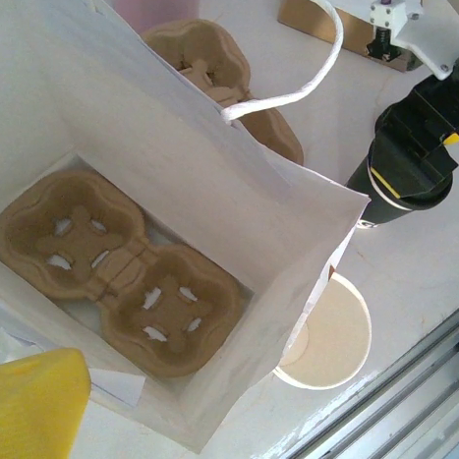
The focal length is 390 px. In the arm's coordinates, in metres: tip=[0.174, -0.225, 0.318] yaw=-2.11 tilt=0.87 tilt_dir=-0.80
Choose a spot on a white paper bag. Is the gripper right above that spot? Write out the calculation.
White paper bag: at (204, 184)
Where the gripper would land: (191, 373)
Gap right in the image ≈ -0.011 m (measured in the arm's xy plane; from this camera angle, the point appears right of the landing spot)
Gap up in the image ≈ 0.111 m
Image right, in the arm's axes = (cos(yaw), sin(yaw)) = (cos(-2.11), sin(-2.11)) = (-0.513, -0.858)
Image up, in the arm's axes = (-sin(yaw), cos(yaw)) = (0.858, -0.513)
Move = gap right · image right + gap up · image up = -0.011 · (-0.513, -0.858) + 0.111 · (0.858, -0.513) = (0.101, -0.048) m
Target = tip + move = (0.174, -0.225) + (0.101, -0.048) = (0.275, -0.273) m
Distance to move = √(0.101² + (-0.048)²) = 0.112 m
Lined up (within 0.02 m)? 0.112 ≥ 0.02, so no
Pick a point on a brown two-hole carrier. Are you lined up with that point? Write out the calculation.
Brown two-hole carrier: at (116, 272)
Where the gripper would land: (191, 373)
Gap right in the image ≈ -0.070 m
Gap up in the image ≈ 0.082 m
Image right, in the arm's axes = (cos(yaw), sin(yaw)) = (cos(-2.11), sin(-2.11)) = (-0.513, -0.858)
Image up, in the arm's axes = (-sin(yaw), cos(yaw)) = (0.858, -0.513)
Move = gap right · image right + gap up · image up = -0.070 · (-0.513, -0.858) + 0.082 · (0.858, -0.513) = (0.106, 0.018) m
Target = tip + move = (0.174, -0.225) + (0.106, 0.018) = (0.280, -0.207) m
Distance to move = √(0.106² + 0.018²) = 0.108 m
Lined up (within 0.02 m)? 0.108 ≥ 0.02, so no
